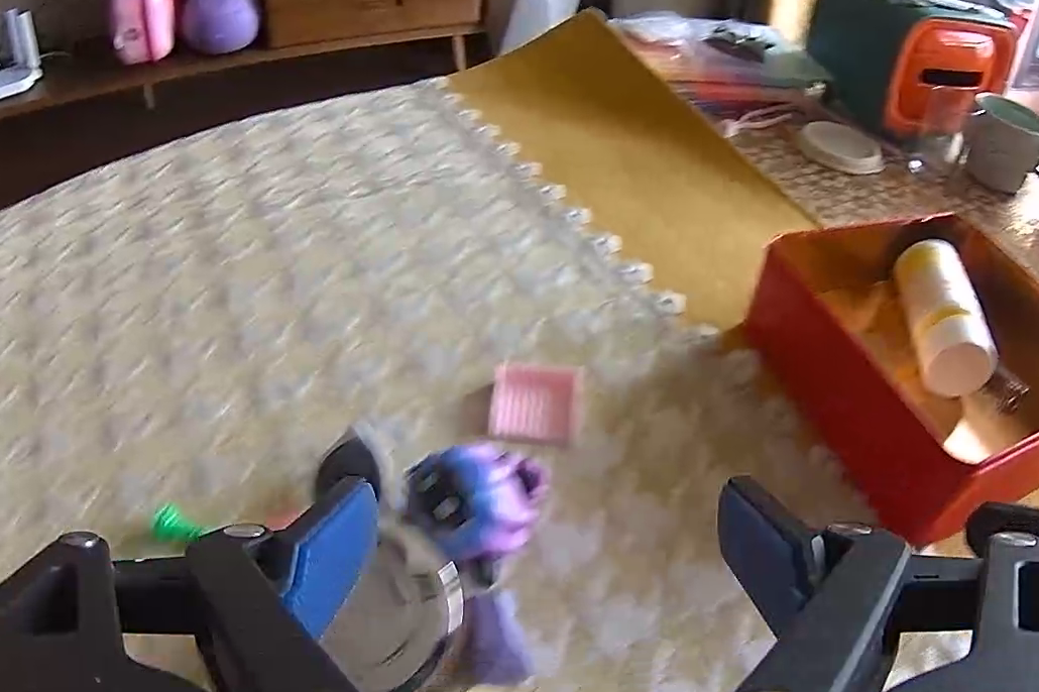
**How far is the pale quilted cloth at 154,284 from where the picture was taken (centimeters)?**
43.5 cm

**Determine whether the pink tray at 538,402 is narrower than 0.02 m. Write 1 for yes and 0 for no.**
0

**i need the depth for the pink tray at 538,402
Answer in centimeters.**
38.3 cm

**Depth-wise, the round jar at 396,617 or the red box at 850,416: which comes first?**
the round jar

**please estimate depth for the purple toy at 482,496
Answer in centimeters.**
29.0 cm

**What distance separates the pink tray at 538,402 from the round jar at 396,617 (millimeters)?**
152 mm

